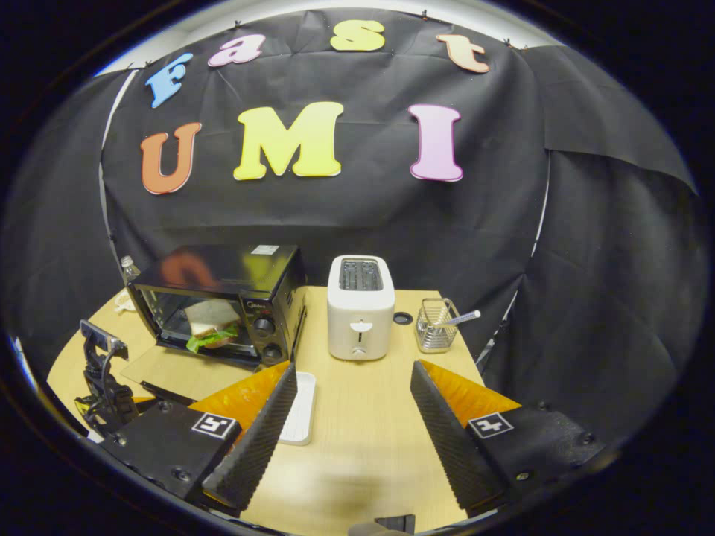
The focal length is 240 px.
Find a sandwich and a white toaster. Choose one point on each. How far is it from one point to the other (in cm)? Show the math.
Sandwich: pixel (212, 317), depth ≈ 43.1 cm
White toaster: pixel (361, 295), depth ≈ 40.0 cm
Offset in the image plane ≈ 30.9 cm
Depth offset = 43.1 − 40.0 = 3.1 cm
Straight-line distance = √(offset in the image plane² + depth offset²) = √(30.9² + 3.1²) = 31.1 cm
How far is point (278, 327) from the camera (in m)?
0.352
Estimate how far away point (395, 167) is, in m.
0.639
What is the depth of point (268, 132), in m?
0.611
